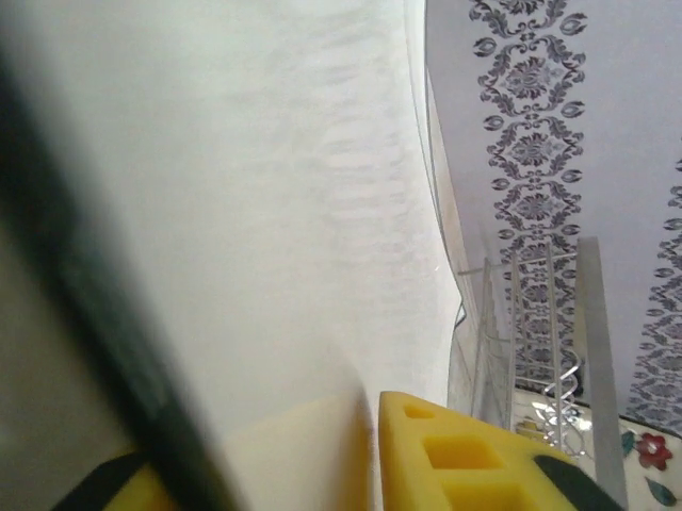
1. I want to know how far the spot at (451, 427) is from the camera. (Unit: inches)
2.9 in
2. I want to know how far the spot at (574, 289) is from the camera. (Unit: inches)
16.8 in
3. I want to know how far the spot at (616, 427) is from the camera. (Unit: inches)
9.9 in
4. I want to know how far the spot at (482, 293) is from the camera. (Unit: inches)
18.5 in
